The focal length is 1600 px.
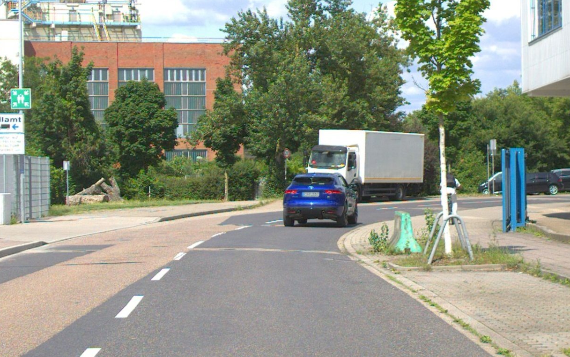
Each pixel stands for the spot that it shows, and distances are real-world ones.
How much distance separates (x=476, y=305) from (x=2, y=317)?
18.4ft

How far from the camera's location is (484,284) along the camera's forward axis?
2211cm

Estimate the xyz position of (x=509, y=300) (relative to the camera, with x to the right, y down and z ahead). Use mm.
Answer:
(2723, 1471, 19464)

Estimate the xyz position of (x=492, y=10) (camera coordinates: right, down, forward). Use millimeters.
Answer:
(3346, -2691, 25975)

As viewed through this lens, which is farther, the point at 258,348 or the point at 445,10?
the point at 445,10

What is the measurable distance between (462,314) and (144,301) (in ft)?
12.1

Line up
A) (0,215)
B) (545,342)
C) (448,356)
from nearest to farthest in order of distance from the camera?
(448,356), (545,342), (0,215)

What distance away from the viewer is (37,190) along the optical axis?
1941 inches

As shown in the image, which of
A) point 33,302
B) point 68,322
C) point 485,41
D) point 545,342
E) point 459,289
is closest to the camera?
point 545,342

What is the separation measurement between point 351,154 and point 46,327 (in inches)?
2471

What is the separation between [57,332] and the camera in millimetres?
14907

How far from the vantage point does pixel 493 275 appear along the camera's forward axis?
2464cm

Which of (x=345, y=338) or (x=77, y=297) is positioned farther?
(x=77, y=297)

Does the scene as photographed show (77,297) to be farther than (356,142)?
No

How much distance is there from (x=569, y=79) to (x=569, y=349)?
36812 millimetres

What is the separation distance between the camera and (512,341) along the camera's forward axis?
47.9 ft

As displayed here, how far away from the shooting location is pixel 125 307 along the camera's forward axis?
57.6ft

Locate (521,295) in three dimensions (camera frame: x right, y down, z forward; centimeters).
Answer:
(295, 145, 2010)

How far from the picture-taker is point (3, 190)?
178ft

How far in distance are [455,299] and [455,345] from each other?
580 cm

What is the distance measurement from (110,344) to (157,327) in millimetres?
1624

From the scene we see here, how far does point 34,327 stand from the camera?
1542cm

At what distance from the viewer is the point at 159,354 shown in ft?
42.2
